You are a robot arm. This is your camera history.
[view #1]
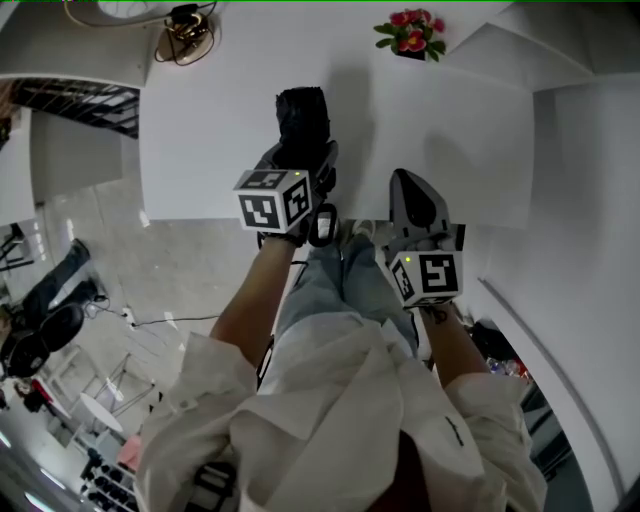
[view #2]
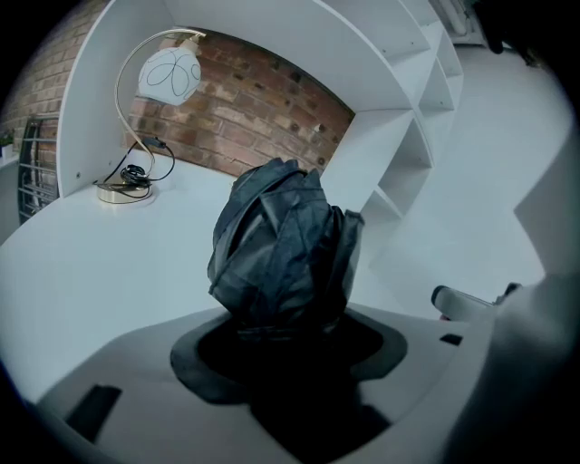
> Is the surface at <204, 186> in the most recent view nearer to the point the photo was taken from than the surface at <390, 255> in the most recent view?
yes
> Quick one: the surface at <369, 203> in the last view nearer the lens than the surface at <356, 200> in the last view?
no
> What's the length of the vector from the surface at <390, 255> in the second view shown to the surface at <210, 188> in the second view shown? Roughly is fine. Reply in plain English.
The straight-line distance between the surface at <390, 255> in the second view shown and the surface at <210, 188> in the second view shown is 27 in.
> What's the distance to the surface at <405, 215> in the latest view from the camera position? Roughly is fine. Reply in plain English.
The surface at <405, 215> in the latest view appears at a camera distance of 17 in.
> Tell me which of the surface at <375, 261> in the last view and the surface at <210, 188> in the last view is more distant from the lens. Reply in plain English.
Checking the surface at <375, 261> in the last view against the surface at <210, 188> in the last view, the farther from the camera turns out to be the surface at <375, 261> in the last view.
